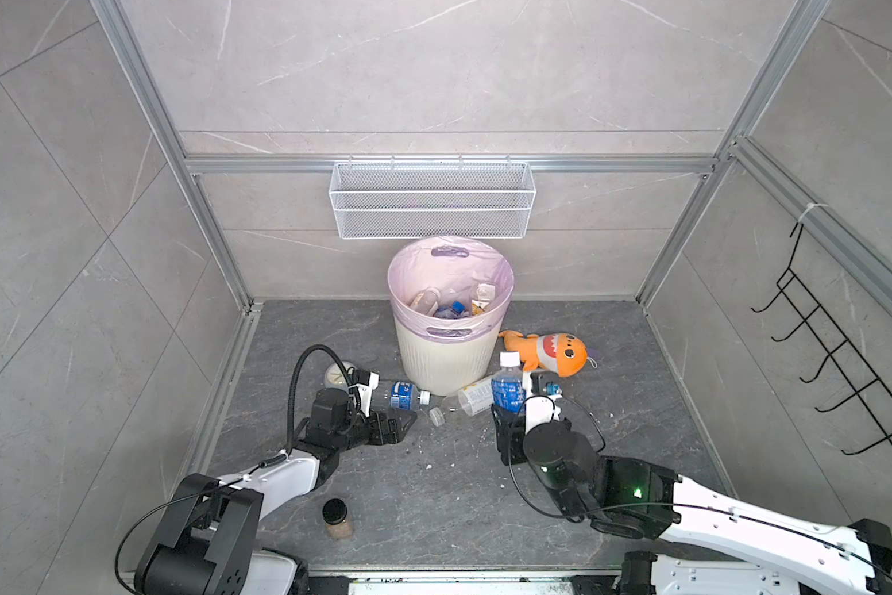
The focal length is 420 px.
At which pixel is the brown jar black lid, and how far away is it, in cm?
(334, 511), 76.6 cm
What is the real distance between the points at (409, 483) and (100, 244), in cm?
72.9
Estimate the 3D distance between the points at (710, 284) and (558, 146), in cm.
49.2
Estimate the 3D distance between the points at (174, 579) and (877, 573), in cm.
69.2
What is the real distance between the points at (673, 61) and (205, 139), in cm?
95.6
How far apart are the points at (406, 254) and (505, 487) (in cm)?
54.5
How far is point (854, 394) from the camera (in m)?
0.657
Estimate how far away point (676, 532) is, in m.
0.456
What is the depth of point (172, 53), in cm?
77.5
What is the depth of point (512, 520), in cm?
84.5
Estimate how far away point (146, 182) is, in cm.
83.8
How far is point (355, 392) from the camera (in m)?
0.789
